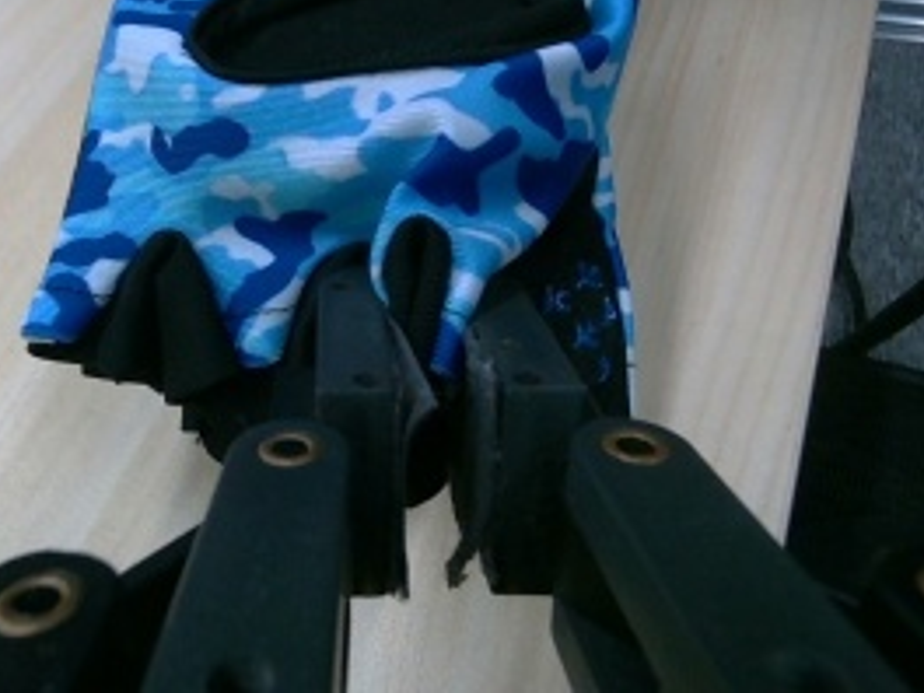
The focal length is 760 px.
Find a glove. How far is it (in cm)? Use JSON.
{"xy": [372, 26], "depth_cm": 9.7}
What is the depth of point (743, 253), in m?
0.150
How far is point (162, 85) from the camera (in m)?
0.095
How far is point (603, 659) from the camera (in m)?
0.066
